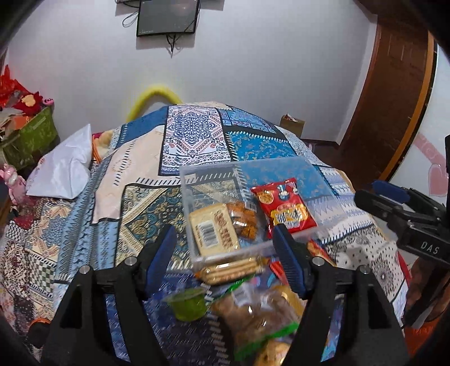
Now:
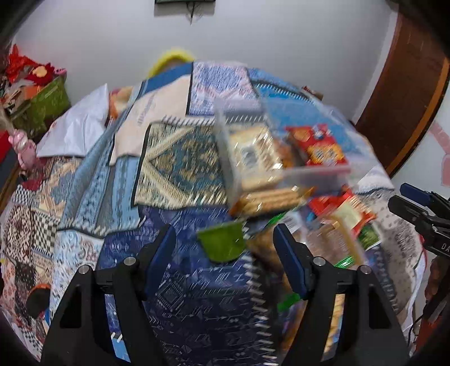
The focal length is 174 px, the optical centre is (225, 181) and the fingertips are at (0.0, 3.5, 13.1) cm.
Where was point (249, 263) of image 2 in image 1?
[212, 320]
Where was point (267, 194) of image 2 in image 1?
[225, 268]
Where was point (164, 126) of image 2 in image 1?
[138, 189]
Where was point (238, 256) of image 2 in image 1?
[201, 316]
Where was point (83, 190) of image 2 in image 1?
[72, 248]
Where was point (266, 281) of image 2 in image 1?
[227, 334]
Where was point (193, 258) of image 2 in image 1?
[167, 316]
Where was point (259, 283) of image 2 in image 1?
[221, 335]
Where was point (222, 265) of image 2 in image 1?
[190, 322]
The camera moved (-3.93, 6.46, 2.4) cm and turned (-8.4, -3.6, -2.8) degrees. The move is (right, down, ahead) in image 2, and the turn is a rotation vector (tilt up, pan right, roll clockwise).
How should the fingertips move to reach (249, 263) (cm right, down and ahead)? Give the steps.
Match in image 1: (212, 320)
Lens distortion: too large to triangulate
Depth ~ 17.4 cm
Right of the camera ~ 2.6 cm
Down from the camera ~ 8.9 cm
Offset = (right, down, depth) - fingertips = (2.6, 8.9, 17.4) - (0.0, 3.5, 13.1) = (2.6, 5.4, 4.3) cm
Would the fingertips close on that exact spot? no
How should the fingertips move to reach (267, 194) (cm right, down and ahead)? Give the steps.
Match in image 1: (225, 268)
Lens distortion: too large to triangulate
Depth ~ 19.2 cm
Right of the camera = (x - centre x) * depth / focal length = (267 - 225) * 19.2 / 174 = 4.6 cm
Down from the camera = (y - centre y) * depth / focal length = (194 - 181) * 19.2 / 174 = 1.4 cm
Offset = (right, down, depth) - fingertips = (4.6, 1.4, 19.2) - (0.0, 3.5, 13.1) = (4.6, -2.1, 6.1) cm
Would the fingertips close on that exact spot? no
